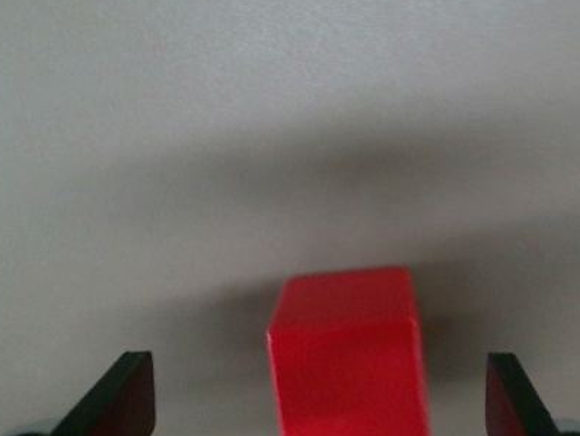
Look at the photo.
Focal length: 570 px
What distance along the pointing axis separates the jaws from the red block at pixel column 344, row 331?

16 millimeters

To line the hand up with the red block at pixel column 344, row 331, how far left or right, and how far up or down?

6 millimeters right and 3 millimeters up

